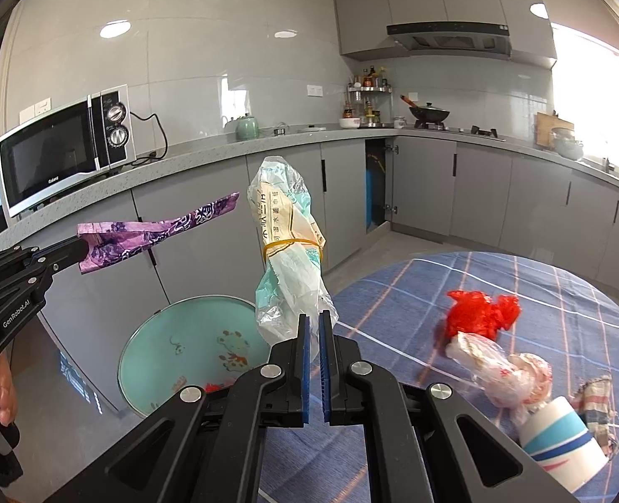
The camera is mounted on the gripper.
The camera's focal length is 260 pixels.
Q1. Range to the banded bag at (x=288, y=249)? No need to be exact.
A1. 16 cm

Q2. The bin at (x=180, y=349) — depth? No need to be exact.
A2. 38 cm

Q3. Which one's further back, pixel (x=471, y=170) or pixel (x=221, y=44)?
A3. pixel (x=471, y=170)

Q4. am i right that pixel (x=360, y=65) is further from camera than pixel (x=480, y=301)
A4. yes

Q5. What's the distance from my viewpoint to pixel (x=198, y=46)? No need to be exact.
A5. 97 cm

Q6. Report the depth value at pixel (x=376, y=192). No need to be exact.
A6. 192 cm

